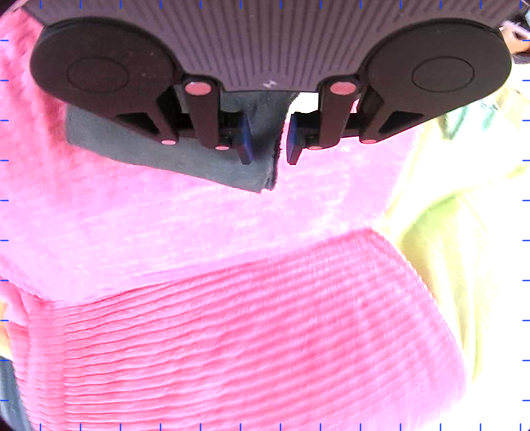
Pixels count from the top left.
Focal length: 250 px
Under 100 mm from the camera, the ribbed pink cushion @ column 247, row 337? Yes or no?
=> No
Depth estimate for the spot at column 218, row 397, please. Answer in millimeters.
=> 248 mm
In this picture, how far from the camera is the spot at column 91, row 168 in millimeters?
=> 206 mm
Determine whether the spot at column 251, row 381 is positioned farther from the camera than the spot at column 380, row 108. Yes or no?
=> Yes
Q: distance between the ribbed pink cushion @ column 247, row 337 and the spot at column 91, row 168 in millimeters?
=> 286 mm
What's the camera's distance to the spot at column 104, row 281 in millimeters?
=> 333 mm
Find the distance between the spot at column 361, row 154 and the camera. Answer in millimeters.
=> 290 mm
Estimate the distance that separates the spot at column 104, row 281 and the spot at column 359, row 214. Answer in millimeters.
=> 441 mm
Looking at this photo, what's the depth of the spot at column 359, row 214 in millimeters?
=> 400 mm
